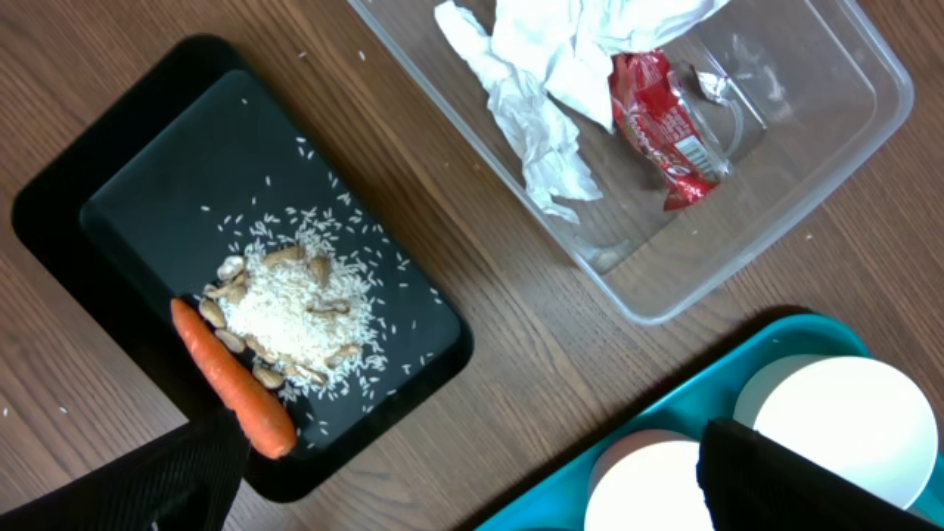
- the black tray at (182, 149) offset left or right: Left 8 in
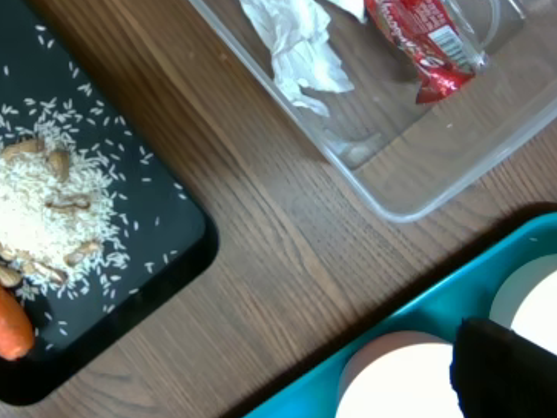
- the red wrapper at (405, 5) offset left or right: Right 5 in
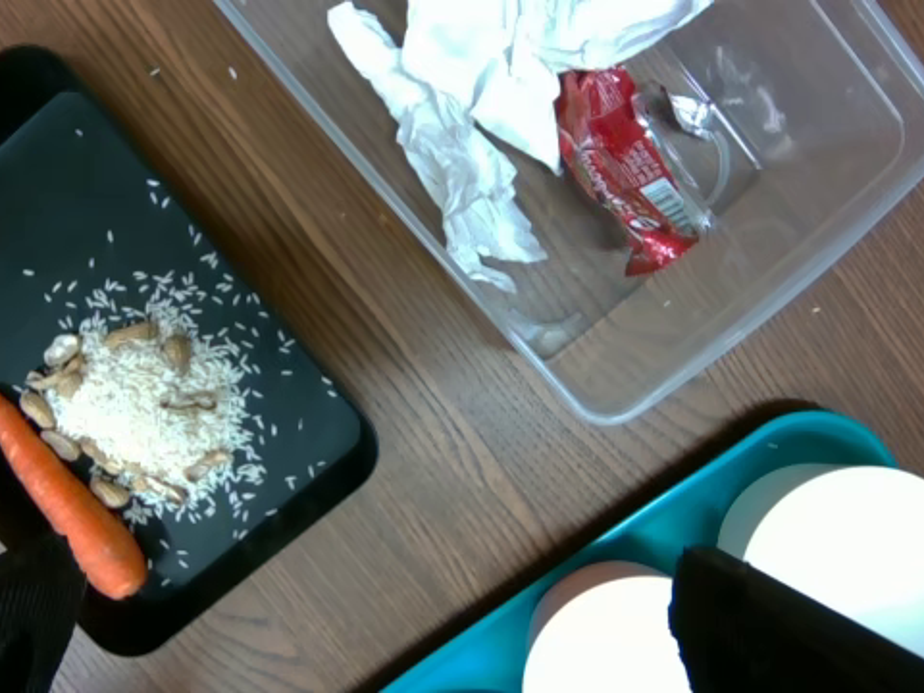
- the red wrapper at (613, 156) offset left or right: Right 5 in
